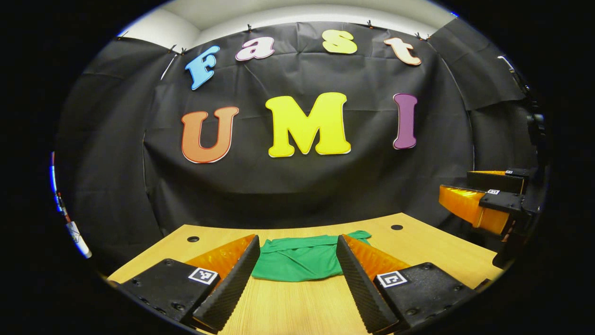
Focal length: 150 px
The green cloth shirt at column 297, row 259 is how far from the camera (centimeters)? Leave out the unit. 38.6
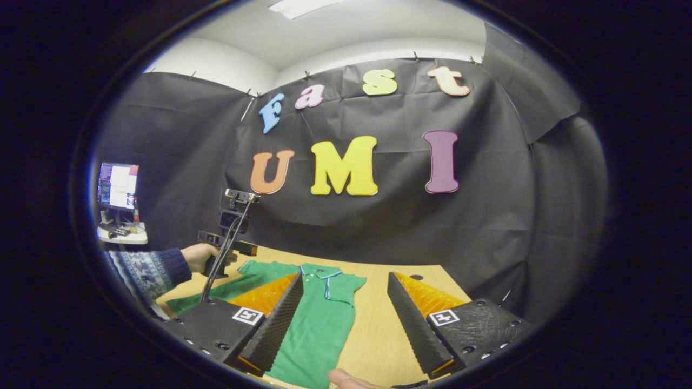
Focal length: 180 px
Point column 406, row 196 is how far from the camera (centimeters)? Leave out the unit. 71.0
